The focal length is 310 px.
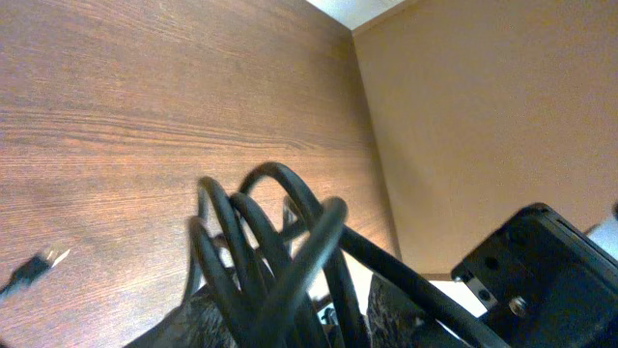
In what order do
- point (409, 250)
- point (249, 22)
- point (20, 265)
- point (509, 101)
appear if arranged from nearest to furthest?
point (20, 265), point (249, 22), point (509, 101), point (409, 250)

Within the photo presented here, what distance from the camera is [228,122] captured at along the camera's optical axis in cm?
53.8

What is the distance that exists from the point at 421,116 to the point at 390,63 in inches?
8.02

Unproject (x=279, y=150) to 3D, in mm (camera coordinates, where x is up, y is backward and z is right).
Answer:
(49, -632, -61)

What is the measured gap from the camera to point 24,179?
309 mm

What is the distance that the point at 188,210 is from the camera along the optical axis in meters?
0.445

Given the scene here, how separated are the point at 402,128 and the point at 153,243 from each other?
2.635 ft

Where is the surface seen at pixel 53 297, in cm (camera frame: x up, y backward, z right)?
(-12.2, -30.7, -25.4)

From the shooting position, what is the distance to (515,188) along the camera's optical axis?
2.673 feet

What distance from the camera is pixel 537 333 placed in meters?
0.123

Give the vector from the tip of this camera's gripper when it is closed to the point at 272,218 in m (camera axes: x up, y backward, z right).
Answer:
(-0.047, -0.480, -0.067)

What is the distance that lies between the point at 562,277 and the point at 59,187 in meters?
0.421

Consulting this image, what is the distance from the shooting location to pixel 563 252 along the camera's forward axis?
0.420 ft

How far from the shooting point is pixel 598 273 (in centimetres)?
11.9

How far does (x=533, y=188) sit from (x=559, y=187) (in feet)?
0.173

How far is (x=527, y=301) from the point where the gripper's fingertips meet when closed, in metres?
0.108

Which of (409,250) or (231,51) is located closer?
(231,51)

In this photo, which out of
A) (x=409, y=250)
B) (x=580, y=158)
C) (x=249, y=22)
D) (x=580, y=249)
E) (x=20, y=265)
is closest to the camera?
(x=580, y=249)

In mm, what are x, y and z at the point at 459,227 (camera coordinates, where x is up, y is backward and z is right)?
(-153, -902, 431)

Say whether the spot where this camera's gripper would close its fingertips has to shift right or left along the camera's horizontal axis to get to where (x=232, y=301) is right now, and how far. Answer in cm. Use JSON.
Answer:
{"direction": "left", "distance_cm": 1.8}

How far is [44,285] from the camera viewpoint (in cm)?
30.4

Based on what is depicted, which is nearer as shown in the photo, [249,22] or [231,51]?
[231,51]

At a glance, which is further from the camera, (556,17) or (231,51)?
(556,17)

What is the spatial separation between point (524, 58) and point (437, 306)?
0.946 meters

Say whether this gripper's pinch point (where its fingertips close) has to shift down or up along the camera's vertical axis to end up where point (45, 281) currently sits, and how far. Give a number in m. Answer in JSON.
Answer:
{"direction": "down", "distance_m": 0.072}

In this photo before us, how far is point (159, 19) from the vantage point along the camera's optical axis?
47.0 cm

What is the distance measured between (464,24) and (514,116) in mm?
294
